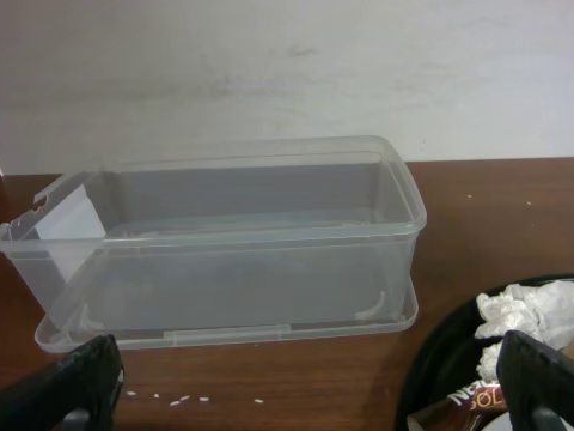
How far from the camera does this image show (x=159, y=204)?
18.31 inches

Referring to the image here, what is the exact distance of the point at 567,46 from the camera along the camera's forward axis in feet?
1.66

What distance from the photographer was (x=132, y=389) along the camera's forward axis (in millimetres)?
291

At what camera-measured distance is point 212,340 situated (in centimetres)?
32.2

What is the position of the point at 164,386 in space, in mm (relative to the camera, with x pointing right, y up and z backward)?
(-90, -126, -291)

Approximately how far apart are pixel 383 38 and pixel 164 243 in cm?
42.4

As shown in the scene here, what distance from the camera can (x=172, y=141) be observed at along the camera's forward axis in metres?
0.63

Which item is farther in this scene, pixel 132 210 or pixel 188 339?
pixel 132 210

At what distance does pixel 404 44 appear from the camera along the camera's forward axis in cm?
52.5

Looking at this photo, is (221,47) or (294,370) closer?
(294,370)

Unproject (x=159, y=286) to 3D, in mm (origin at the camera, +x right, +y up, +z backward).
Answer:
(-96, -54, -301)

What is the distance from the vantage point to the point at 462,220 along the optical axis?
0.45 m

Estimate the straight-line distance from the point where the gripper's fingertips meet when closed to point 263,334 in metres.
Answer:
0.23

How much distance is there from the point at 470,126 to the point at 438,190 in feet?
0.45

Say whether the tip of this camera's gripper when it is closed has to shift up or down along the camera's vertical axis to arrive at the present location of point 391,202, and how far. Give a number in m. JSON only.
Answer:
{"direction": "up", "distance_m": 0.046}

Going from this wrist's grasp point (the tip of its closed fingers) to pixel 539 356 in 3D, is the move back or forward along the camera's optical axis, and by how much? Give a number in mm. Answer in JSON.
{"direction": "back", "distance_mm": 19}

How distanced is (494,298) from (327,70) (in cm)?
39.1

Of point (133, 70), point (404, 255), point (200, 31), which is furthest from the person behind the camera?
point (133, 70)

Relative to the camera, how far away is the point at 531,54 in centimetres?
51.5

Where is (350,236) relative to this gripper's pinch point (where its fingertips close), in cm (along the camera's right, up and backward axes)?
(3.8, 2.0, -16.7)

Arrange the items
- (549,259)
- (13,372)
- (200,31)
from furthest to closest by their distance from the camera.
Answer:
(200,31) > (549,259) > (13,372)

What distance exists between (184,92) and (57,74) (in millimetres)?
185

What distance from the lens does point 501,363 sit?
91mm

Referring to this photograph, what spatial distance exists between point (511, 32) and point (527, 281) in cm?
36.5

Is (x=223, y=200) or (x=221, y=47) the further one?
(x=221, y=47)

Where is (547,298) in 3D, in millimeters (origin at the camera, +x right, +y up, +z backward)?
(203, -65, -287)

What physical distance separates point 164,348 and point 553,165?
0.59 meters
